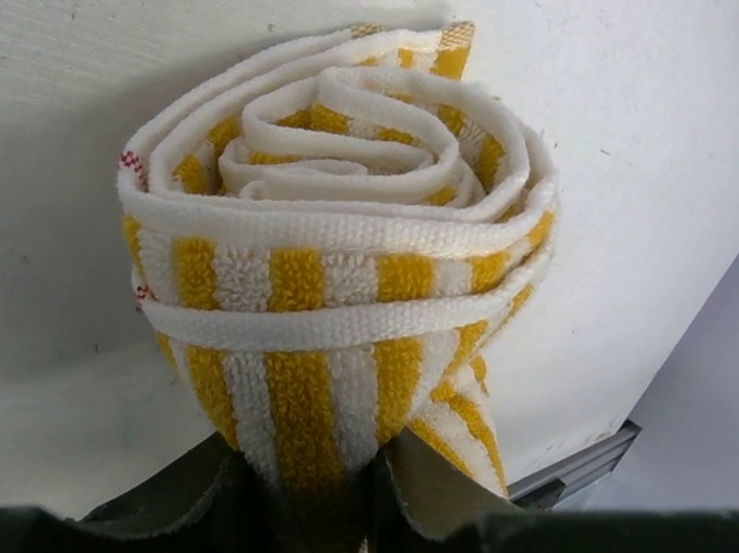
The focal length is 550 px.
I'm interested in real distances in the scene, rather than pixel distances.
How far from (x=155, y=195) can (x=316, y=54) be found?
0.224 ft

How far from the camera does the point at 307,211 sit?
0.279 feet

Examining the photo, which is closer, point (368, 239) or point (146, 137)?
point (368, 239)

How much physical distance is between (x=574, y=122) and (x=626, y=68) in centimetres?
3.5

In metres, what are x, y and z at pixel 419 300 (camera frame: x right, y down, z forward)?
(0.008, 0.004, 0.091)

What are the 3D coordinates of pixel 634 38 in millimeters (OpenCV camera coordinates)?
(112, -101, 239)

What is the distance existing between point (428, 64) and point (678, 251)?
35.3cm

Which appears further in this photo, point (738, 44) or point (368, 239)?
point (738, 44)

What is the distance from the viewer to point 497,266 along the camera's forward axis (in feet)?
0.33

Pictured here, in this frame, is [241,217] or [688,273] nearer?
[241,217]

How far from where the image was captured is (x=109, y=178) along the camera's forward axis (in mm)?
126

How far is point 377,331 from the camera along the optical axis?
0.290ft

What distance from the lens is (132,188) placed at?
9.4 centimetres

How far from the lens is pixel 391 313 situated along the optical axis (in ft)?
0.29

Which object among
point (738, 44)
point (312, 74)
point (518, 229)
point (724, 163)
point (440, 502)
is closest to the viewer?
point (440, 502)

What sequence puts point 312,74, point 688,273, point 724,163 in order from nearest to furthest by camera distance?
point 312,74
point 724,163
point 688,273

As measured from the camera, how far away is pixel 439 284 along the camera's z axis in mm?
94

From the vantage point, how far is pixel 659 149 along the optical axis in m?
0.31

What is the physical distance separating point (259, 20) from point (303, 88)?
21 millimetres

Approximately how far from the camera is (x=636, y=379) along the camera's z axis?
1.846 ft

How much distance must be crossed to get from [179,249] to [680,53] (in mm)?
277

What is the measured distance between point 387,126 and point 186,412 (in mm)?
116

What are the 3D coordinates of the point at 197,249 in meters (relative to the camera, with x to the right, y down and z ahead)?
(-0.027, -0.004, 0.086)
